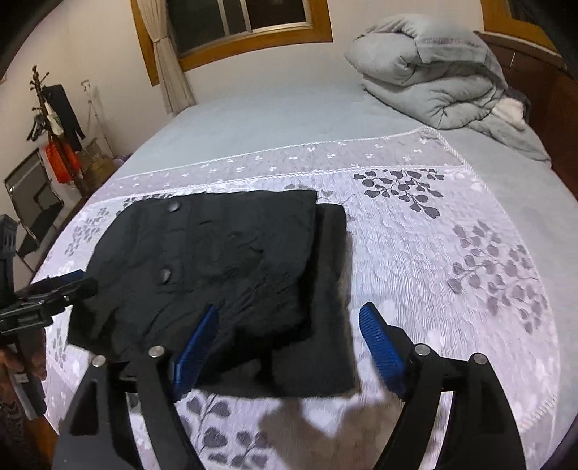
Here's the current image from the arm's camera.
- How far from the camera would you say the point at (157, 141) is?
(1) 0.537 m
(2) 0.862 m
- 2
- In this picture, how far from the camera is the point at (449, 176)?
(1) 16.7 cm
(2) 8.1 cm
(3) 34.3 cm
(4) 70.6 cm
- 3
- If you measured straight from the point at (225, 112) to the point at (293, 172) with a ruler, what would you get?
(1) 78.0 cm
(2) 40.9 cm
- 1
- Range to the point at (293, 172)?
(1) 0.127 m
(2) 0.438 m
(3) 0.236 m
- 2
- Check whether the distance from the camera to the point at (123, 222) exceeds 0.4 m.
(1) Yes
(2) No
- 2
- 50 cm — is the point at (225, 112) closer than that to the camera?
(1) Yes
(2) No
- 2
